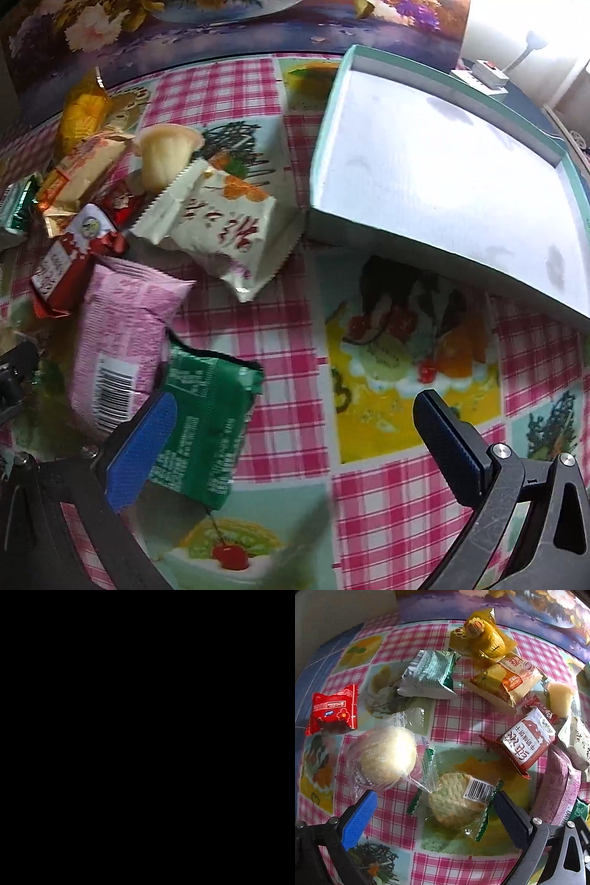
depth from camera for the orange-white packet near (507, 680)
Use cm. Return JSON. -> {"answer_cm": 11.8}
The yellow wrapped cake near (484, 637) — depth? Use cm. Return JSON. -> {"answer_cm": 13.8}
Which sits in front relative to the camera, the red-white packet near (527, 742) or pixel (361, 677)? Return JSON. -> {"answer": "red-white packet near (527, 742)"}
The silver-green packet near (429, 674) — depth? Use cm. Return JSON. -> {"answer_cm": 13.8}
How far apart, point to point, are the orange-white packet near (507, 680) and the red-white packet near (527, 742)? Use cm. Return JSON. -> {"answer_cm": 6.1}
